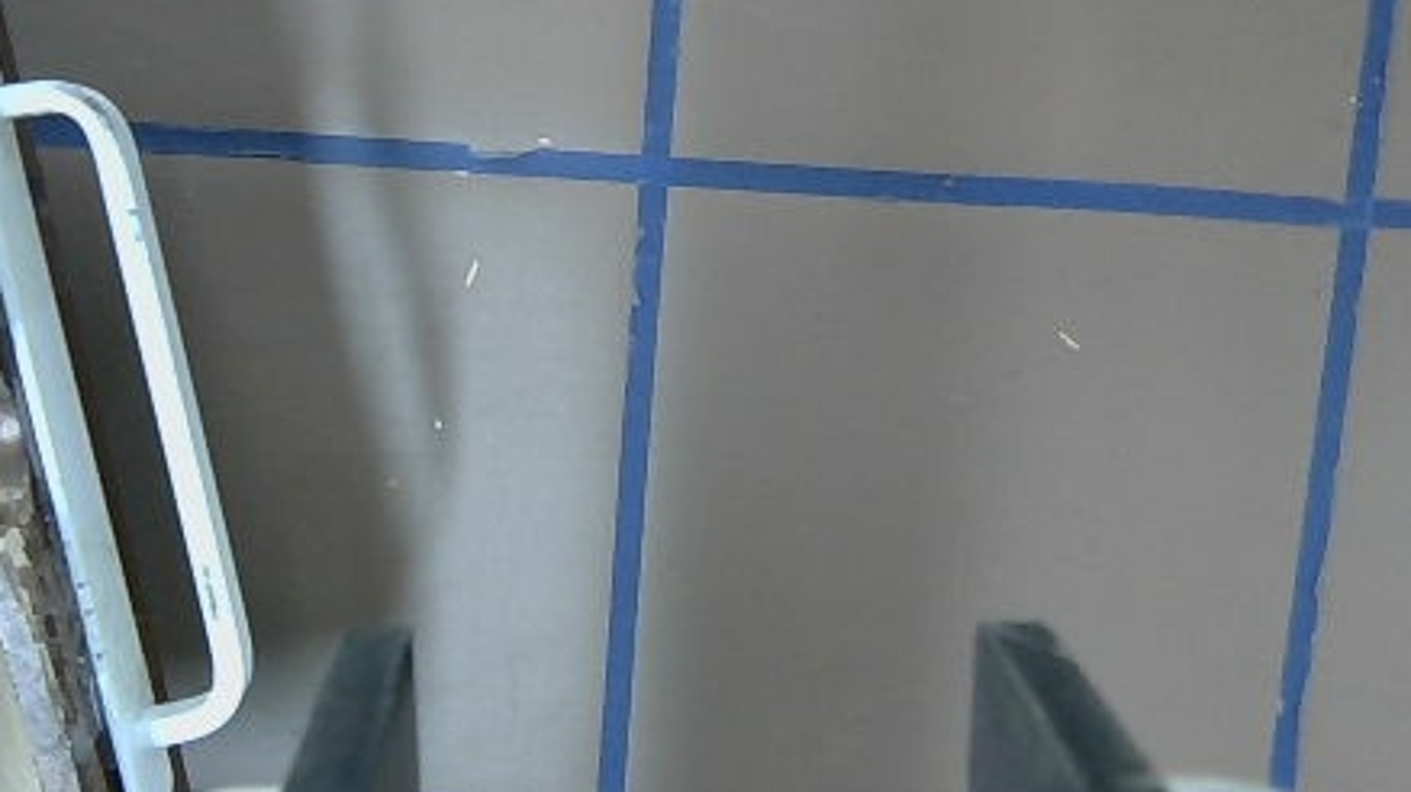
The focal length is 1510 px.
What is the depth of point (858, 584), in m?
0.523
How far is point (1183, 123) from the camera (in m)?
0.500
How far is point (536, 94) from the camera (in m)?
0.502
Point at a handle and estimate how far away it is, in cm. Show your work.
Position in the image: (146, 729)
Edge pixels: (35, 83), (192, 738)
Size in pixels = √((192 - 35)² + (738 - 83)²) = 674 px
Real size ≈ 16.0 cm
Depth = focal length × real size / size in pixels = 1510 × 16.0 / 674 = 35.8 cm
